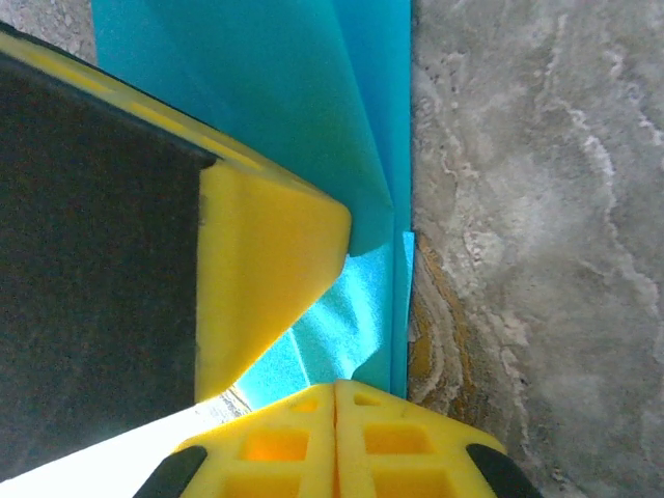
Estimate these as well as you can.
The range from the camera to point (600, 368) is 66 millimetres.
The distance between the lens and point (387, 21) is 71 millimetres.
Of point (144, 16) and point (353, 167), the one sitting further away is point (144, 16).
The estimated distance from point (387, 21) to point (256, 127) is 36 millimetres.
Measured in 3D, the distance from point (369, 326) to point (624, 425) is 46 millimetres.
The z-distance from the camera to point (624, 425) is 65 millimetres.
The distance from the camera to point (256, 127) is 92 millimetres.
